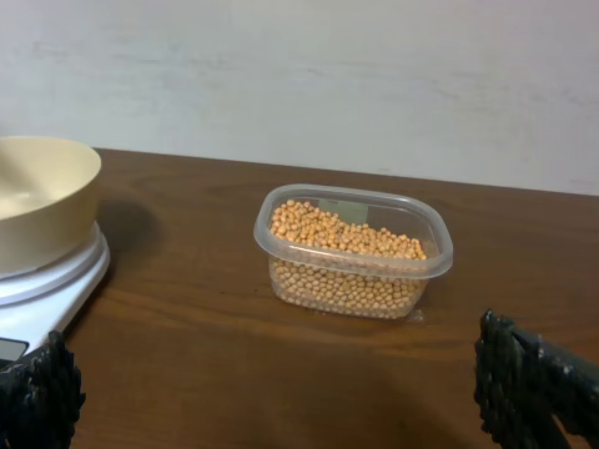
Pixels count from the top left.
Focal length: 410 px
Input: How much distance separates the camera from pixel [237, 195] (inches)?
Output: about 20.6 in
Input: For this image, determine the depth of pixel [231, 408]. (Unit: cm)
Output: about 26.6 cm
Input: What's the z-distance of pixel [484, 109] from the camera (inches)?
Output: about 22.1 in
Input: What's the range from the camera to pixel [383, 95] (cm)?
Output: about 55.8 cm
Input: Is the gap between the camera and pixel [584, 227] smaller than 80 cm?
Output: yes
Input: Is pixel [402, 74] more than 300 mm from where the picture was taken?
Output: yes
